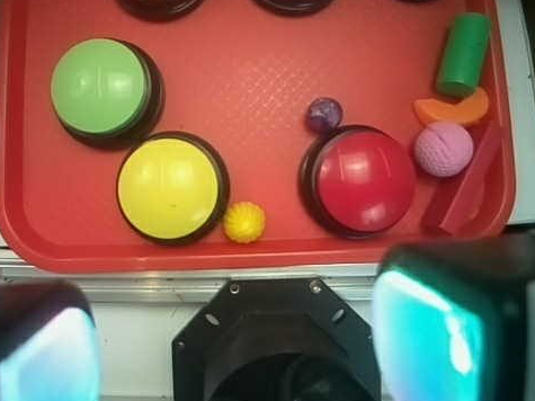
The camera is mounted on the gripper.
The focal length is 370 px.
### If the red button at pixel column 360, row 177 gets towed away from the middle of the image, which side goes last, left or right?
(A) left
(B) right
A

### If someone blew on the pink knitted ball at pixel column 442, row 149 from the side facing the middle of the photo, which way would it drift in the image, left or right?
(A) left
(B) right
B

### If a detector's box for the pink knitted ball at pixel column 442, row 149 landed squarely on the red button at pixel column 360, row 177, is the box displaced to the right or left of where it belongs?
(A) right
(B) left
B

